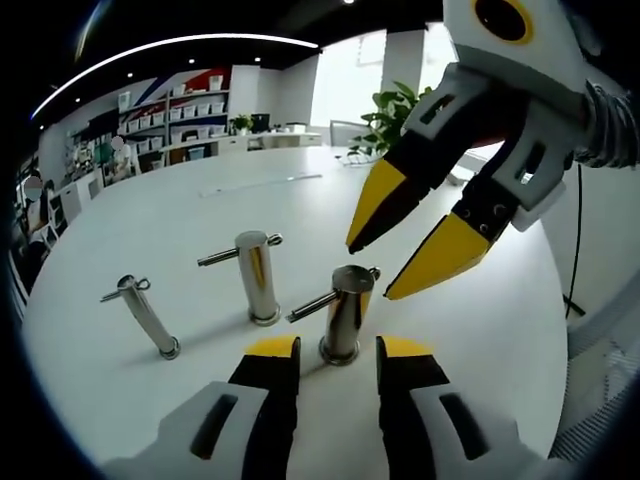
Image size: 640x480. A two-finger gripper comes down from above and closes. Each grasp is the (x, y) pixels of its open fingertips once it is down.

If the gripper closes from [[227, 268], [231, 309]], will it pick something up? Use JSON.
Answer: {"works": true}

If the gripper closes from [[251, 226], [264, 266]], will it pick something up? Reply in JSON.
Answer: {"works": false, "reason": "finger_hits_object"}

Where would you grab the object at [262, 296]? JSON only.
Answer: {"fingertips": [[235, 275], [279, 289]]}

